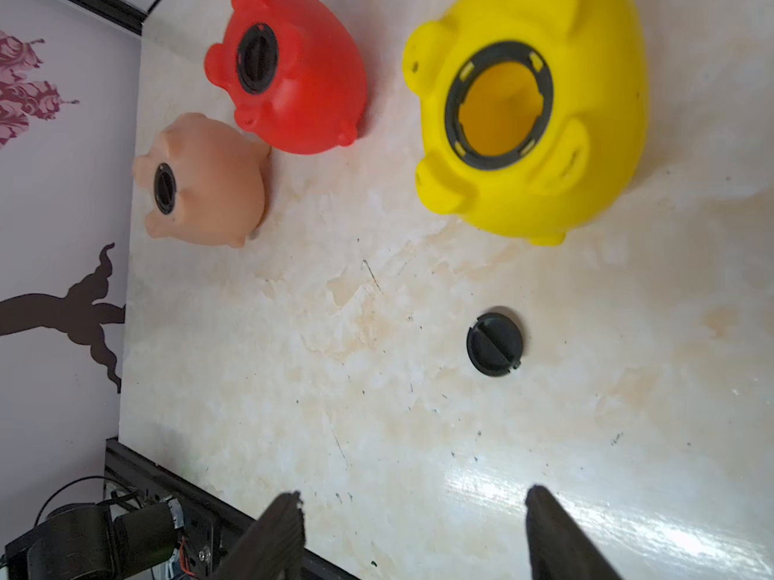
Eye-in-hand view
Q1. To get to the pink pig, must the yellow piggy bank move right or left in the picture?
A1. left

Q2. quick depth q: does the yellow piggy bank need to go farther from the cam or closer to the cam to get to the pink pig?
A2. farther

